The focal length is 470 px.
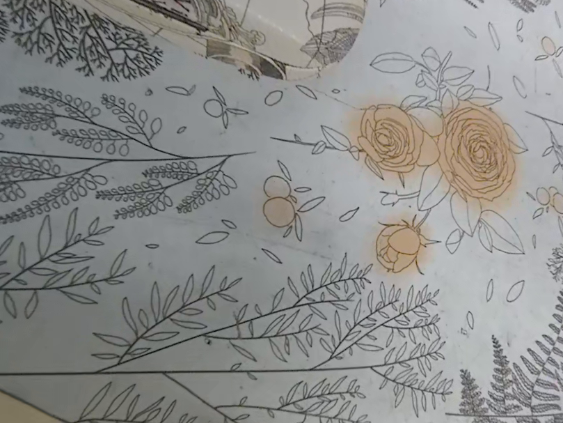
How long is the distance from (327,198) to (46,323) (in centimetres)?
8.5

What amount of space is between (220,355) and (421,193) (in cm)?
8.9

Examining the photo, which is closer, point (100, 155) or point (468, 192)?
point (100, 155)

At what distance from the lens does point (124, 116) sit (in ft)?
0.520

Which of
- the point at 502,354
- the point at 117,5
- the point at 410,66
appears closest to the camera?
the point at 117,5

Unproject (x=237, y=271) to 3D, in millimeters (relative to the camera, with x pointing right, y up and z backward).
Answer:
(-12, -18, -154)

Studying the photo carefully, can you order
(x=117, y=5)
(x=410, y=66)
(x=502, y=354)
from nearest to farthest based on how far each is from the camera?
(x=117, y=5) < (x=502, y=354) < (x=410, y=66)

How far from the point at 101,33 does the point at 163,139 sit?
3.3cm

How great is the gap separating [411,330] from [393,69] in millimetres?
96

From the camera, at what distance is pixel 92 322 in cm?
14.3

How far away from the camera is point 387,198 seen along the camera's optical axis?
17.2cm

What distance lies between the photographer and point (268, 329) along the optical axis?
0.151 meters

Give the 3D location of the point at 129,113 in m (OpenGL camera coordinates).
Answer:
(-0.041, 0.026, -0.159)

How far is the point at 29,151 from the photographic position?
0.494 feet

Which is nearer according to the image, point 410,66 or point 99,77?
point 99,77

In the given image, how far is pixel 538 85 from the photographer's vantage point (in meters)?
0.205

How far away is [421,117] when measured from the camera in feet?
0.604

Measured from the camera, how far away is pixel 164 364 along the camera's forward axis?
0.472 feet

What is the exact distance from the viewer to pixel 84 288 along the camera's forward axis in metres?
0.145

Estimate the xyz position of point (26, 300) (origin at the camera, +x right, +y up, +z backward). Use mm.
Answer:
(-61, -22, -142)

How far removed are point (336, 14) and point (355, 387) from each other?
4.34 inches

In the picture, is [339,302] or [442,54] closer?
[339,302]

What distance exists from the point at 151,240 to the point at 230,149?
3.6 cm
